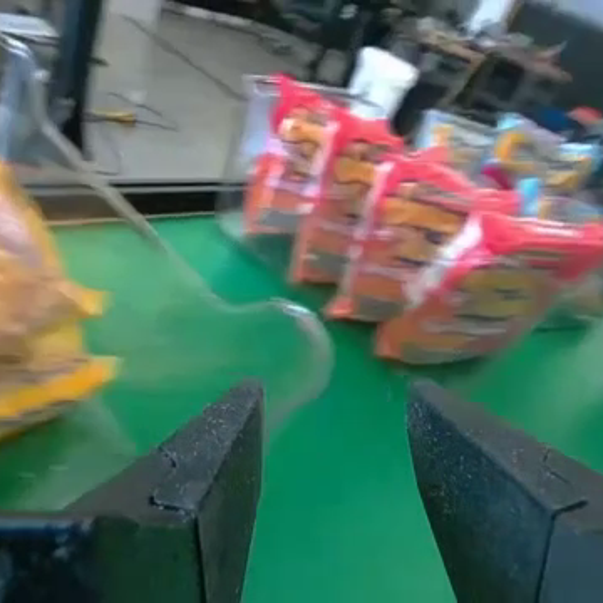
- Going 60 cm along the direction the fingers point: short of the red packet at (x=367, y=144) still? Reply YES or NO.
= NO.
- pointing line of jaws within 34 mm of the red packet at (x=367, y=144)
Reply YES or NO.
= NO.
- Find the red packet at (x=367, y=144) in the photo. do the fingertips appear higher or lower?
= Lower.
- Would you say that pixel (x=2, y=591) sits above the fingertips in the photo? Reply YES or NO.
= NO.
